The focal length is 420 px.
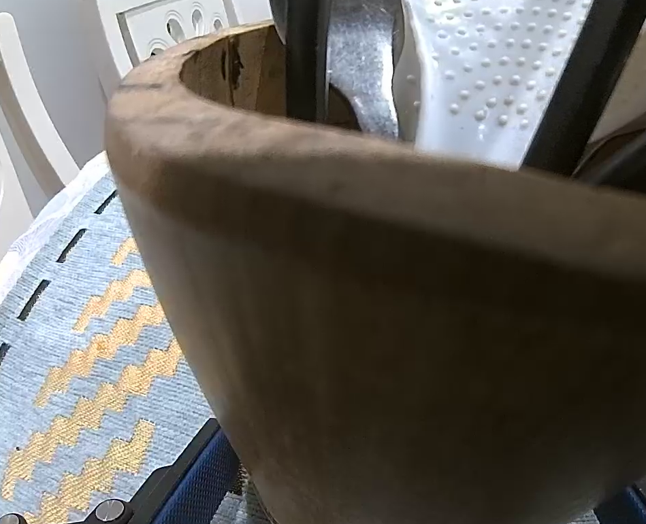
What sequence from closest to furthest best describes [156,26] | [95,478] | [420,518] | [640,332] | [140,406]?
[640,332]
[420,518]
[95,478]
[140,406]
[156,26]

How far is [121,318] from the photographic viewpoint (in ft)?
0.569

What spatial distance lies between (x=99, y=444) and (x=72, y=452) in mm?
13

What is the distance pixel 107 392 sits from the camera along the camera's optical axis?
0.477 feet

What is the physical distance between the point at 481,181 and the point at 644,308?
1.7 centimetres

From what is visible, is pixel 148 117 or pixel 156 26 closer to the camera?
pixel 148 117

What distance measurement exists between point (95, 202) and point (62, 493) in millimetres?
176

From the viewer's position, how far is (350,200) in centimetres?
3.0

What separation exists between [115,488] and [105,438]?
21 mm

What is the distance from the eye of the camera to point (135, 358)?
0.158m

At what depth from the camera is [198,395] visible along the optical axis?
5.73 inches

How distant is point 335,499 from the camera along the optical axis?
0.191 ft

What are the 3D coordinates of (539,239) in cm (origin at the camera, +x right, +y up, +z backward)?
(1.5, 0.2, -2.7)

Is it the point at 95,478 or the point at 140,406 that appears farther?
the point at 140,406

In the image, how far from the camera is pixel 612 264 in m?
0.026

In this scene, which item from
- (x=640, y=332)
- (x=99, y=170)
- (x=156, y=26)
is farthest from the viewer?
(x=156, y=26)

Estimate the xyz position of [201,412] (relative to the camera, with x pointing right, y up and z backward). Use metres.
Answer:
(-0.045, -0.052, -0.140)

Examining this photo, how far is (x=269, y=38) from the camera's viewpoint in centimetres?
6.8

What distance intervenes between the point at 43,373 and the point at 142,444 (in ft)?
0.212

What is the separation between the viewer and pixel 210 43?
56 mm

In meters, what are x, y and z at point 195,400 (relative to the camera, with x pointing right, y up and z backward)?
(-0.048, -0.049, -0.144)

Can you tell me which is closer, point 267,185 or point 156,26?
point 267,185
